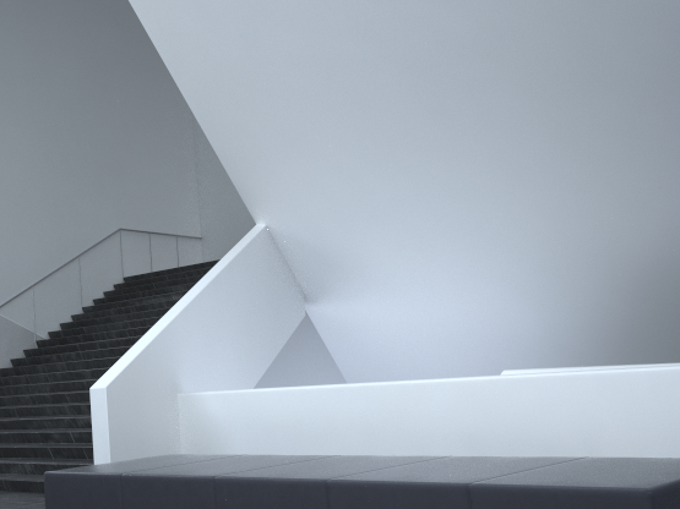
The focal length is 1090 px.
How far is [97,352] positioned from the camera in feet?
60.9

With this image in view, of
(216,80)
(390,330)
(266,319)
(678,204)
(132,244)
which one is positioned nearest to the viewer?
(678,204)

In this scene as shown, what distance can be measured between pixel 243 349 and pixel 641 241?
6.30 m

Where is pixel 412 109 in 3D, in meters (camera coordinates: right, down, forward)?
(0.87, -1.77, 13.35)

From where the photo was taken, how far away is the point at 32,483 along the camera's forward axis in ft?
43.9

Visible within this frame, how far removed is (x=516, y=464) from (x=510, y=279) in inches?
317

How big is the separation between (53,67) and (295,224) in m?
8.16

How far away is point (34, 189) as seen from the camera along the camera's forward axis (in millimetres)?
21638

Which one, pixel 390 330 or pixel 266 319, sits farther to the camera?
pixel 390 330

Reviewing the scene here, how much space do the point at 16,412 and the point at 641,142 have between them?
34.5 feet

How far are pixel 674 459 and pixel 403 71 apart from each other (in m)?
6.73

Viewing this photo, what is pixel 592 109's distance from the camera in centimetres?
1171

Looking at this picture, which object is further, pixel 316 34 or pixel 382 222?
pixel 382 222

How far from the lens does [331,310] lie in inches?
772

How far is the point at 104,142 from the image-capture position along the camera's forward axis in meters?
23.9

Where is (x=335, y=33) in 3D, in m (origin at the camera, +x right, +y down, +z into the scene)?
(-0.06, -2.63, 12.90)

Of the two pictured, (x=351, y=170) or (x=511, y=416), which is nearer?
(x=511, y=416)

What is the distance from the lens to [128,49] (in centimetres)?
2519

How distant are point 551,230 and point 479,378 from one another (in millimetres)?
3440

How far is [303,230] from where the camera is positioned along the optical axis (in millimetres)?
17594

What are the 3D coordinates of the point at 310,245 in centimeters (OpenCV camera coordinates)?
(-49, -15, 1788)

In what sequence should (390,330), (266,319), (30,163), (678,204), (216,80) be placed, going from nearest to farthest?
1. (678,204)
2. (216,80)
3. (266,319)
4. (390,330)
5. (30,163)

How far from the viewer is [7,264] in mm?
20672
